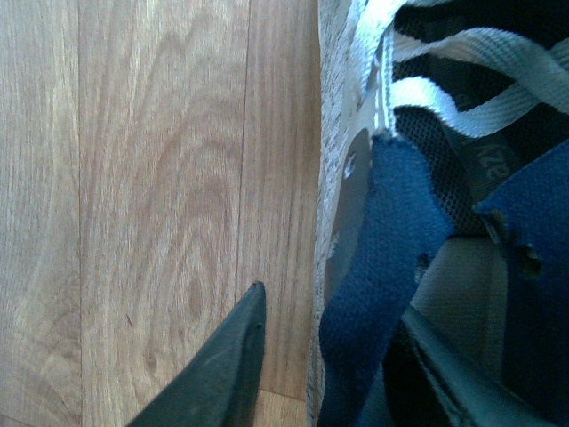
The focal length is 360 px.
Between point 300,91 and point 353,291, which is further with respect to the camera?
point 300,91

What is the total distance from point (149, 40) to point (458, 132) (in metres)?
0.160

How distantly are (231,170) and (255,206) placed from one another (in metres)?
0.022

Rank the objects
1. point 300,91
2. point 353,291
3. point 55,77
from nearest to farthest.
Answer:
point 353,291
point 300,91
point 55,77

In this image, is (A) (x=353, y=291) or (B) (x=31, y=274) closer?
(A) (x=353, y=291)

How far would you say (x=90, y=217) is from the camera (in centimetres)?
21.3

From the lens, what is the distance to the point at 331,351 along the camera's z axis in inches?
2.58

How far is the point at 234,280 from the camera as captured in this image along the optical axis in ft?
0.620

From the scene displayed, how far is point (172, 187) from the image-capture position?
193 mm

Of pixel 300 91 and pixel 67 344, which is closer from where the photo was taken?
pixel 300 91

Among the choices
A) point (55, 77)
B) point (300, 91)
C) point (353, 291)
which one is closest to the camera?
point (353, 291)

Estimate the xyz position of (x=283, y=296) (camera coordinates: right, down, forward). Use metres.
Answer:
(0.000, 0.040, 0.182)

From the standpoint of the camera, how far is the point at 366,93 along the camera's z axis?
2.83 inches

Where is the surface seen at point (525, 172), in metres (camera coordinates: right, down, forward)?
(0.058, -0.011, 0.084)

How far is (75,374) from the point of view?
231 mm

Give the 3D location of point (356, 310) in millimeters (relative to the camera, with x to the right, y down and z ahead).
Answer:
(13, 16, 62)

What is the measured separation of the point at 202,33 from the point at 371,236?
160 millimetres

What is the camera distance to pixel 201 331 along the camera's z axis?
7.81 inches

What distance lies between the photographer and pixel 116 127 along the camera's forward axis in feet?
0.653

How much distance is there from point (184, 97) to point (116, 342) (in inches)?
6.00

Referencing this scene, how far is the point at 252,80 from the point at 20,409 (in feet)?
0.913

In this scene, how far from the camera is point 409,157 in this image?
0.063 metres
